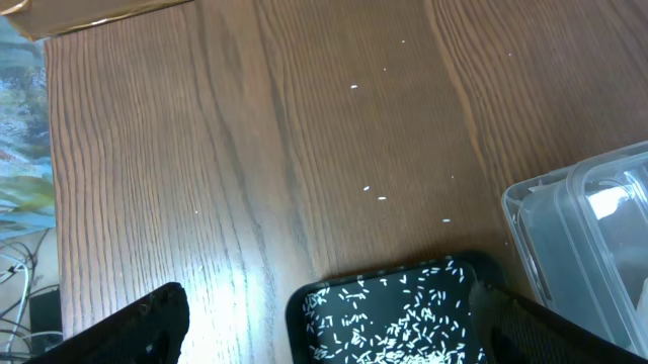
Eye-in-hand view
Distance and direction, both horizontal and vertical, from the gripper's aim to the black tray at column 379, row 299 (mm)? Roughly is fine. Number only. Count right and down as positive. (51, 165)
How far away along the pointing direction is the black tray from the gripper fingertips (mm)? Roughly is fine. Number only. 160
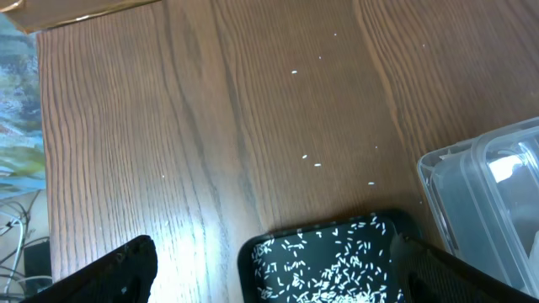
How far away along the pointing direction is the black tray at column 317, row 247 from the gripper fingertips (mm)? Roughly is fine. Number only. 162
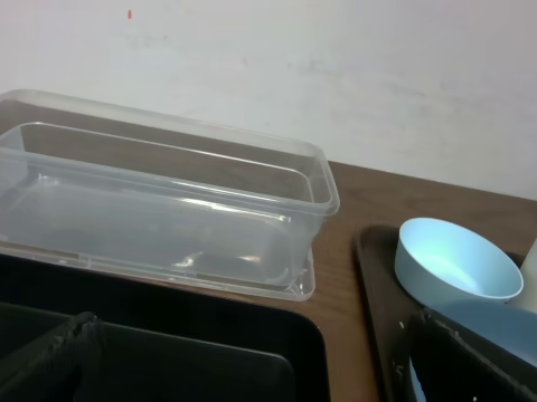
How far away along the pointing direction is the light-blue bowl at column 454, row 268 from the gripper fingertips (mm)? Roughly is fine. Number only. 260
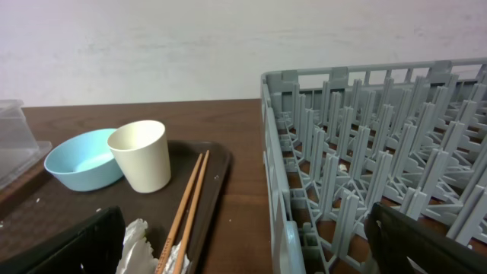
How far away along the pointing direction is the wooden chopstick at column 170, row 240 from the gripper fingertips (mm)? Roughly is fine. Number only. 127
